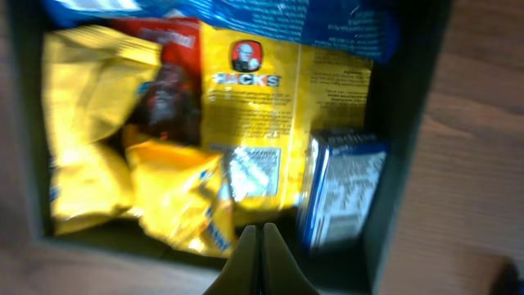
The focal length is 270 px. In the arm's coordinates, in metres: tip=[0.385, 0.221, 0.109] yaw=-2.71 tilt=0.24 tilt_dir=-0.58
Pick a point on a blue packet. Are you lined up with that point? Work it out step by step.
Blue packet: at (346, 151)
Where the gripper would land: (274, 180)
Error right in the picture ≈ 0.037 m
Error up in the picture ≈ 0.023 m
Picture right, in the arm's axes = (cos(yaw), sin(yaw)) = (cos(-2.71), sin(-2.71)) = (-0.908, -0.418)
Picture up, in the arm's axes = (-sin(yaw), cos(yaw)) = (0.418, -0.908)
Move = error right × picture right + error up × picture up = 0.037 × (-0.908, -0.418) + 0.023 × (0.418, -0.908) = (-0.024, -0.036) m
Target = tip + move = (0.385, 0.221) + (-0.024, -0.036) = (0.361, 0.185) m
Distance to move = √((-0.024)² + (-0.036)²) = 0.043 m
Lined up (within 0.02 m)? 0.043 ≥ 0.02, so no
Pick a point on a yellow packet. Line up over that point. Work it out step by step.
Yellow packet: at (101, 61)
Where the gripper would land: (274, 180)
Error right in the picture ≈ -0.088 m
Error up in the picture ≈ 0.067 m
Picture right, in the arm's axes = (cos(yaw), sin(yaw)) = (cos(-2.71), sin(-2.71)) = (-0.908, -0.418)
Picture up, in the arm's axes = (-sin(yaw), cos(yaw)) = (0.418, -0.908)
Move = error right × picture right + error up × picture up = -0.088 × (-0.908, -0.418) + 0.067 × (0.418, -0.908) = (0.108, -0.024) m
Target = tip + move = (0.385, 0.221) + (0.108, -0.024) = (0.493, 0.197) m
Distance to move = √(0.108² + (-0.024)²) = 0.111 m
Lined up before moving (within 0.02 m)? 0.111 ≥ 0.02, so no
